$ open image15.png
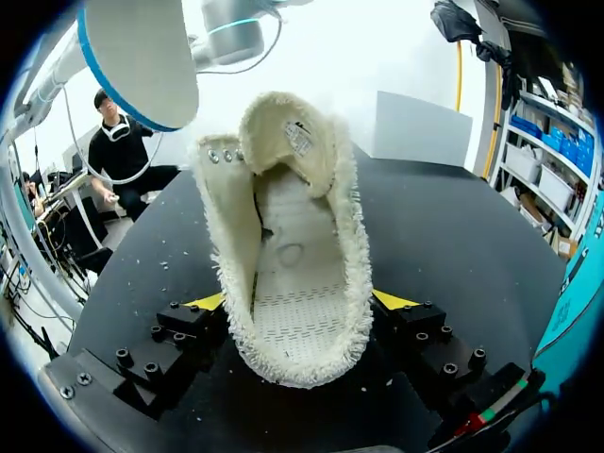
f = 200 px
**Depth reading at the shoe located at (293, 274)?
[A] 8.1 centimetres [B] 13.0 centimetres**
[B]

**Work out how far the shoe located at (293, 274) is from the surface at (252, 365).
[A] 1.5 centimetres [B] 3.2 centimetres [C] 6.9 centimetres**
[C]

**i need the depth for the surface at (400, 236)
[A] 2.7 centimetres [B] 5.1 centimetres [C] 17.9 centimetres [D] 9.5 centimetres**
[C]

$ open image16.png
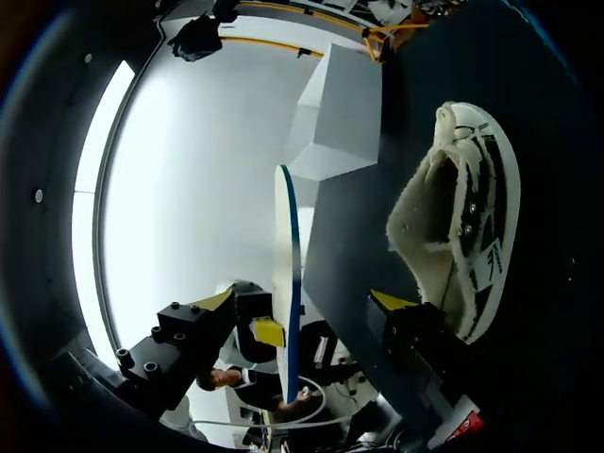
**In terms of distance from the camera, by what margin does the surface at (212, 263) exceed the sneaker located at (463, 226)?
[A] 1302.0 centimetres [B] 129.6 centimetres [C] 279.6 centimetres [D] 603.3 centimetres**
[B]

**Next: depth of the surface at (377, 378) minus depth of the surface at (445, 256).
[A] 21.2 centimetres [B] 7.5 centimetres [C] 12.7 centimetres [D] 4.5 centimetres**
[B]

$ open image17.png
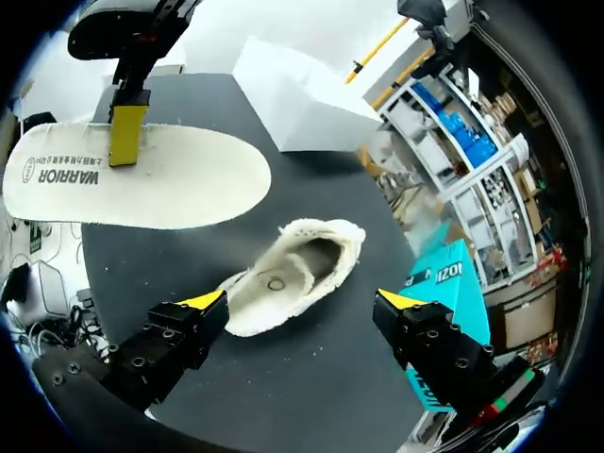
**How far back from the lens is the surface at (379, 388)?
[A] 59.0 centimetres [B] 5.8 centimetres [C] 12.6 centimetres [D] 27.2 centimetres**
[D]

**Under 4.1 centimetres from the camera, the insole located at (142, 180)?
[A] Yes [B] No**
[B]

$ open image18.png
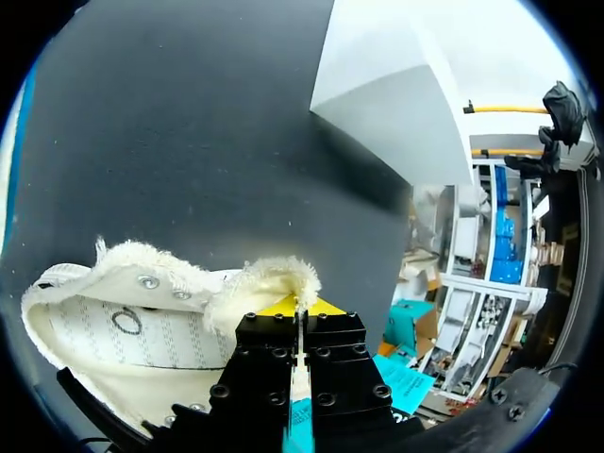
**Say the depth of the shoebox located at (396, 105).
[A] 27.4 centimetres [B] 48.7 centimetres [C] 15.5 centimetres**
[C]

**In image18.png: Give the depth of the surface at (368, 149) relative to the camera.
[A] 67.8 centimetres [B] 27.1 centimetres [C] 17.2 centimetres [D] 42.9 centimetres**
[B]

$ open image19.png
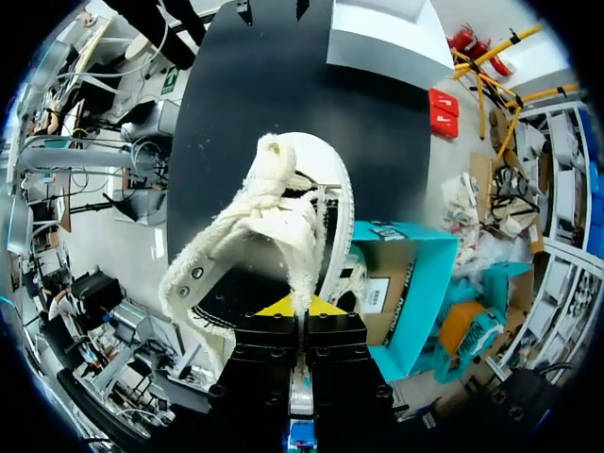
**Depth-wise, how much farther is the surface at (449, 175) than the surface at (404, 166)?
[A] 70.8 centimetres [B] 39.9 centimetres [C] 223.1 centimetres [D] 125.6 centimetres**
[A]

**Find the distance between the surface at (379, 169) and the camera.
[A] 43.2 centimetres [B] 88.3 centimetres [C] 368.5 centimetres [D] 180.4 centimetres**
[A]

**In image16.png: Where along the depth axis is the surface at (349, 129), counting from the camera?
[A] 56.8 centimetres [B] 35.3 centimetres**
[B]

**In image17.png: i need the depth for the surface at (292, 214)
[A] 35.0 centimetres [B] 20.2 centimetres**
[A]

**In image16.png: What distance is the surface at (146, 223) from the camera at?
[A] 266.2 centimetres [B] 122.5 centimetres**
[B]

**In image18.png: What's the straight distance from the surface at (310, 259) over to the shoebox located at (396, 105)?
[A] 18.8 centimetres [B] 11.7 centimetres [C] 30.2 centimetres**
[A]

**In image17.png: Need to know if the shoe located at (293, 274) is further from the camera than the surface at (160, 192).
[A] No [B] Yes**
[B]

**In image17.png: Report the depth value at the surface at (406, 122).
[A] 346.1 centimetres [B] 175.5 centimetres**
[B]

